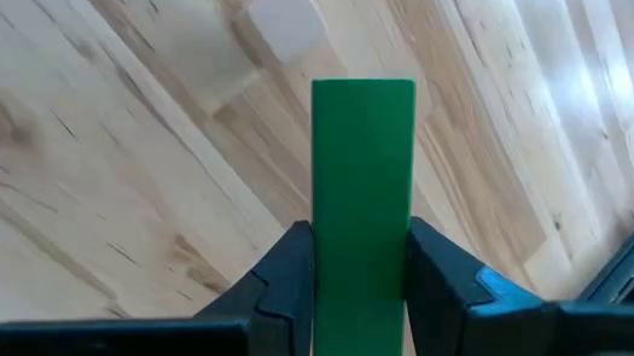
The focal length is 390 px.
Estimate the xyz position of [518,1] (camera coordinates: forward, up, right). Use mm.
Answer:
(276, 126, 144)

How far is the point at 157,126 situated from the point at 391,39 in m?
0.147

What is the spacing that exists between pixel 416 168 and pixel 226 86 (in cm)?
13.9

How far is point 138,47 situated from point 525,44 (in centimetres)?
26.4

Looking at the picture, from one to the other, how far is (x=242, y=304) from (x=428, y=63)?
0.760 ft

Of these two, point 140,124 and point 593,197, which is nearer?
point 140,124

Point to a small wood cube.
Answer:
(281, 17)

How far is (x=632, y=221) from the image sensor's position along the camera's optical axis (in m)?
0.397

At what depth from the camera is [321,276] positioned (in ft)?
0.308

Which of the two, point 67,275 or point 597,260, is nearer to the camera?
point 67,275

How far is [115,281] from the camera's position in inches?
8.08

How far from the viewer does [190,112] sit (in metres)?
0.203

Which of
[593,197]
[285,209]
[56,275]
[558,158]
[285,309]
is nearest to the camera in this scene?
[285,309]

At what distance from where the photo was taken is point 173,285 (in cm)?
21.8

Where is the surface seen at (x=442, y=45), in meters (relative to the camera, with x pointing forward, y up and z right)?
(0.258, 0.088, 0.083)

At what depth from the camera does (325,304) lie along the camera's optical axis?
0.311ft

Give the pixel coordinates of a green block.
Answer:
[364, 194]

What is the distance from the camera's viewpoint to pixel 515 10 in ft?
0.907

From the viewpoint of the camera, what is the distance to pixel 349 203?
0.092m
